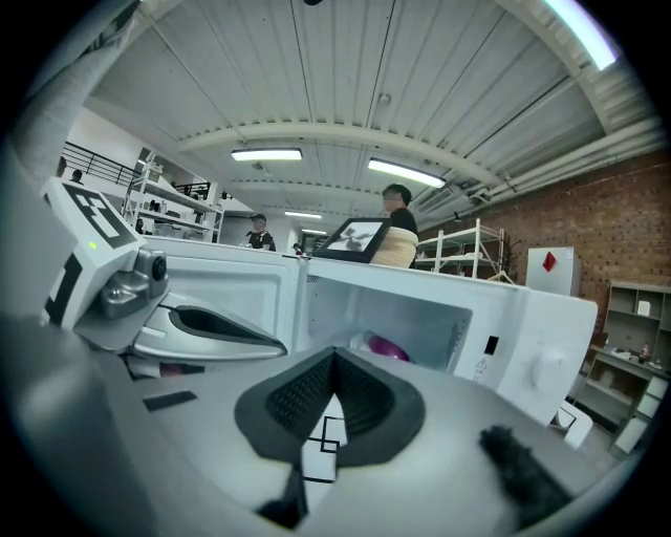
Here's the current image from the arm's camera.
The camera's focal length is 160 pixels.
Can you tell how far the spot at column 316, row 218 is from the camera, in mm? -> 4240 millimeters
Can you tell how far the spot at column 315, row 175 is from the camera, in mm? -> 2981 millimeters
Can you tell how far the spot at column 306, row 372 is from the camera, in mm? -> 77 millimeters
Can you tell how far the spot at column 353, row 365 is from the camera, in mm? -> 84 millimeters
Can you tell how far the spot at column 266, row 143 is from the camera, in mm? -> 1963 millimeters
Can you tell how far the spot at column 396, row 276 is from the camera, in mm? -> 200 millimeters
